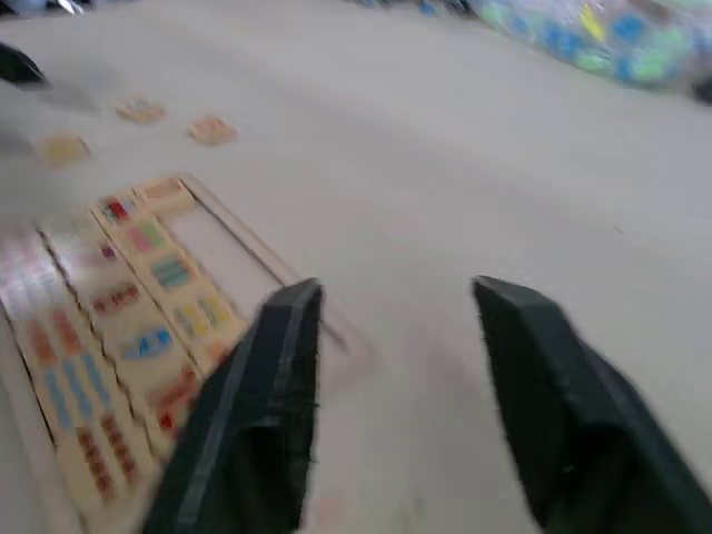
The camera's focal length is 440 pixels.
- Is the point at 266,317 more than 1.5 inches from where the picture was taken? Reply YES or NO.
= YES
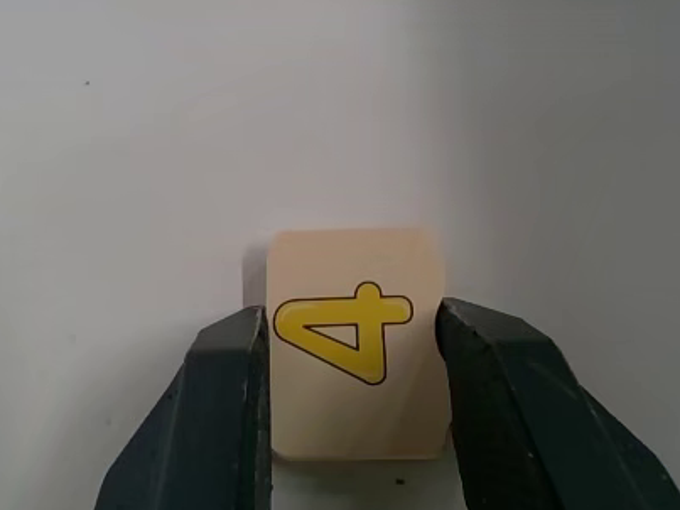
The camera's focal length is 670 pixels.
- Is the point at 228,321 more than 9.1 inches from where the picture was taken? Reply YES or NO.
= NO
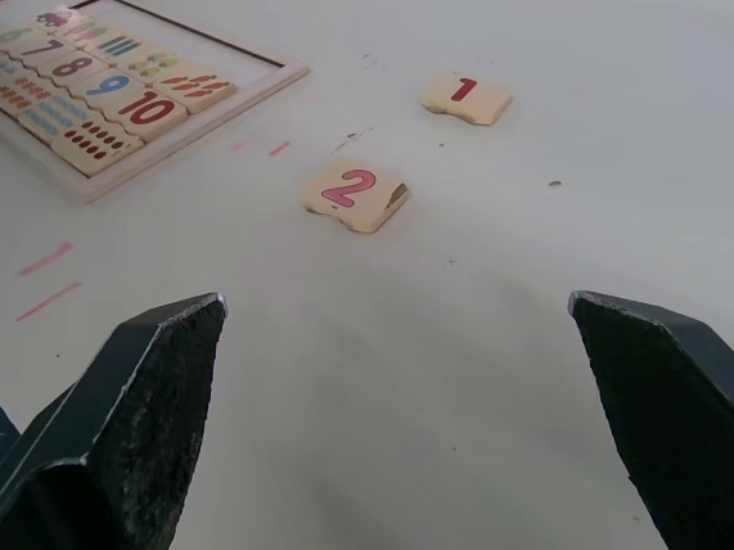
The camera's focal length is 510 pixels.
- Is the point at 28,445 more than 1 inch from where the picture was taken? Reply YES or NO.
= YES
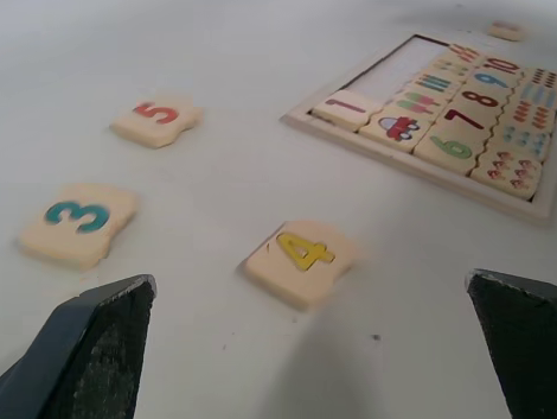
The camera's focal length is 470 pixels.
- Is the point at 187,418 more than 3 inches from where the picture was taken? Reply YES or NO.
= YES
